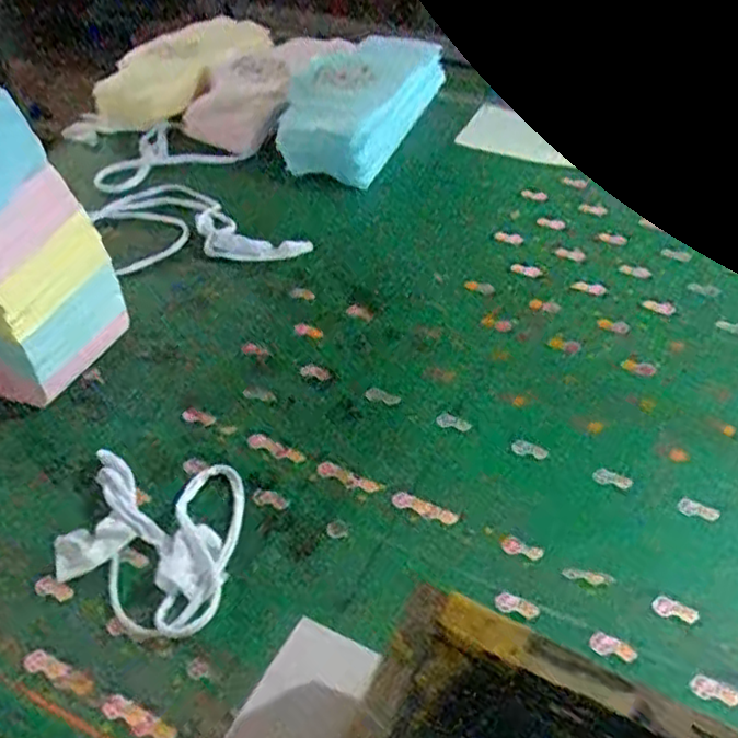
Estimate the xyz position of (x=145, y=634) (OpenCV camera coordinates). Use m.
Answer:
(-0.176, 0.209, 0.583)

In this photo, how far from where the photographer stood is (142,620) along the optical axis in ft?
1.932

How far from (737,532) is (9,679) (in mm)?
598

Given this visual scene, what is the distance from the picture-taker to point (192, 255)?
0.929 meters

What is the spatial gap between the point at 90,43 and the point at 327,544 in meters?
1.266

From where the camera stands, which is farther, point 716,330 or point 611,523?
point 716,330

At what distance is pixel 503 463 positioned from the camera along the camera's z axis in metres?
0.696

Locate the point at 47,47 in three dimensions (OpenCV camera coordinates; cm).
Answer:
(-59.3, -59.3, 136.7)

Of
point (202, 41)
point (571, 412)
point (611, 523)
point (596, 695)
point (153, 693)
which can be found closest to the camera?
point (596, 695)

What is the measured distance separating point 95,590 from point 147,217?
0.560 metres

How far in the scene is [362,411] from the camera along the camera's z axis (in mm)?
745

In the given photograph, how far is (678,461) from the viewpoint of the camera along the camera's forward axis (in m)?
0.694

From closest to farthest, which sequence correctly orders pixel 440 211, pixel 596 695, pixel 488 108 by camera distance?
pixel 596 695
pixel 440 211
pixel 488 108

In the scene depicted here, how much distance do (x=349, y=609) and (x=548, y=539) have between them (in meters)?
0.180

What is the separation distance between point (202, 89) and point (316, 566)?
843mm

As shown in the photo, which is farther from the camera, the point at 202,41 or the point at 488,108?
the point at 202,41

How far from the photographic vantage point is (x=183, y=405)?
76.1 cm

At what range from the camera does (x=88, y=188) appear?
3.879 ft

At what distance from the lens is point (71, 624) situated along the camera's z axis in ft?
1.984

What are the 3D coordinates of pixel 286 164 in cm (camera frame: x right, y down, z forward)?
(-11.2, -27.8, 100.8)

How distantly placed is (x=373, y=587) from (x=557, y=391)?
0.285 m

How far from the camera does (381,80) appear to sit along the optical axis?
1095 mm
